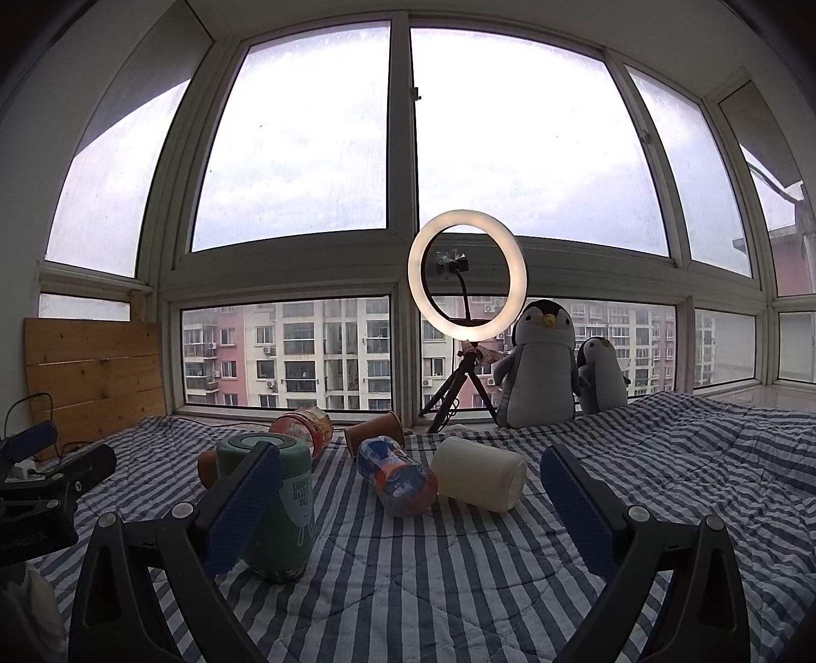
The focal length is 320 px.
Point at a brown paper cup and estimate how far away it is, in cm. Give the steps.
Position in the image: (386, 424)
Edge pixels: (346, 440), (402, 427)
Apparent size = √((402 − 346)² + (440 − 427)²) = 57 px
Actual size ≈ 9.2 cm
Distance = focal length × actual size / apparent size = 320 × 9.2 / 57 = 51.6 cm
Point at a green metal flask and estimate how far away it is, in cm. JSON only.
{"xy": [279, 546], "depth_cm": 19.0}
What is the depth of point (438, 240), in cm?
67.3
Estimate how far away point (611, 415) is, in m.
0.569
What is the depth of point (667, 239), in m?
0.742
